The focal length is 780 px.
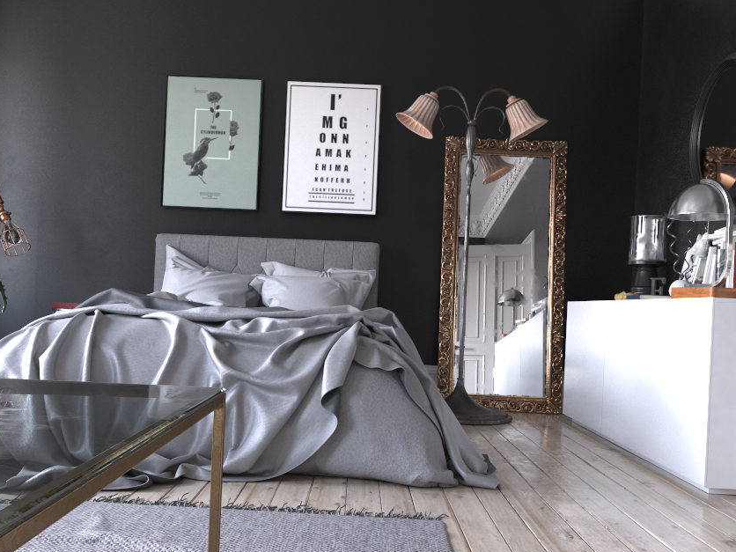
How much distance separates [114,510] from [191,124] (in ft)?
13.8

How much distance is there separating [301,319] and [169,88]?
3353 millimetres

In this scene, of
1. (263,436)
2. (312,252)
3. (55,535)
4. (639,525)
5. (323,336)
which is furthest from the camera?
(312,252)

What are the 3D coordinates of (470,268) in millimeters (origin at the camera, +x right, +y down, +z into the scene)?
(822, -55, 6278)

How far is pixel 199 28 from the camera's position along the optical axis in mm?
6454

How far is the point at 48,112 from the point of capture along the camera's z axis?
6411 millimetres

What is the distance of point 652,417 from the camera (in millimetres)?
4069

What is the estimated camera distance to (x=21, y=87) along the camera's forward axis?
642 cm

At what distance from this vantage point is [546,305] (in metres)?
6.25

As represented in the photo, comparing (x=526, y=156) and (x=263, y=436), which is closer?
(x=263, y=436)

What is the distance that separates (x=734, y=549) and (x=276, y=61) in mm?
5073

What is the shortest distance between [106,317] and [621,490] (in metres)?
2.61

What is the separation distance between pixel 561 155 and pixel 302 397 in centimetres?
380

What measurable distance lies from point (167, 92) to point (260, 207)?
1191 millimetres

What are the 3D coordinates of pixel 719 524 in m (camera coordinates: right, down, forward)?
(1.35, 0.95, 2.97)

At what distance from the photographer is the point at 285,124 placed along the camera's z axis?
6.38m

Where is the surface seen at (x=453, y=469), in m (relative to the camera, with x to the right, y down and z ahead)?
(0.39, 0.89, 3.54)

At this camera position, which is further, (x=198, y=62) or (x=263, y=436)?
(x=198, y=62)

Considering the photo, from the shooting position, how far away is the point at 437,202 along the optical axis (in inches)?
253

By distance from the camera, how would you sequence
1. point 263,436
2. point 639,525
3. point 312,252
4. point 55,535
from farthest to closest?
1. point 312,252
2. point 263,436
3. point 639,525
4. point 55,535

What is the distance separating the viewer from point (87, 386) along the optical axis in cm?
174

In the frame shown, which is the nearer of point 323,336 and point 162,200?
point 323,336

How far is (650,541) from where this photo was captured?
2.70 m
